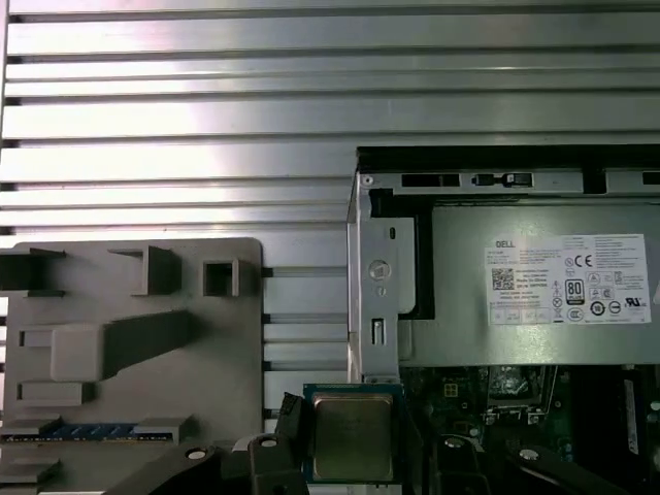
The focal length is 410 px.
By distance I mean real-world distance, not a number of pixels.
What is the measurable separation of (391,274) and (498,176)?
6.8cm

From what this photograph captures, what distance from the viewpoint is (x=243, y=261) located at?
0.33 m

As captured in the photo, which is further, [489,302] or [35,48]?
[35,48]

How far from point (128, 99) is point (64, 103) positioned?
60 millimetres

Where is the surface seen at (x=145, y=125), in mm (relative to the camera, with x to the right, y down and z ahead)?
(-167, -115, 367)

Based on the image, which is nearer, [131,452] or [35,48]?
[131,452]

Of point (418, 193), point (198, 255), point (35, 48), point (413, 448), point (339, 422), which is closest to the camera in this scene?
point (413, 448)

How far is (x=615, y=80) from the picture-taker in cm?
36.7

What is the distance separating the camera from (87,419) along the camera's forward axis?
1.109 ft

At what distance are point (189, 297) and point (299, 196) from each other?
129mm

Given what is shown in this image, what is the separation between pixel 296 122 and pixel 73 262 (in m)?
0.23

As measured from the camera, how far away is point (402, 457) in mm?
143

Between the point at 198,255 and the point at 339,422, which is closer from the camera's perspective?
the point at 339,422

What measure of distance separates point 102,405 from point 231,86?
0.30 metres

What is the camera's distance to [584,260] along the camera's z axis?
0.19m

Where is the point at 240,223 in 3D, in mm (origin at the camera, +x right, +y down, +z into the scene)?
(-79, -26, 358)

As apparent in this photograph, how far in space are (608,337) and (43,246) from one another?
0.42 m

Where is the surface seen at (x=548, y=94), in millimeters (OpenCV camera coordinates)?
(198, -144, 367)

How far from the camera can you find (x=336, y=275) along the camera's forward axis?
1.156 feet

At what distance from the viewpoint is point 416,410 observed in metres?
0.14

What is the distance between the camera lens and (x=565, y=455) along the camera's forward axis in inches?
12.61

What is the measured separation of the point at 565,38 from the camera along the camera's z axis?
37.1 centimetres

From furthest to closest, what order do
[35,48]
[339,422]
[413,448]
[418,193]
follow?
[35,48], [418,193], [339,422], [413,448]
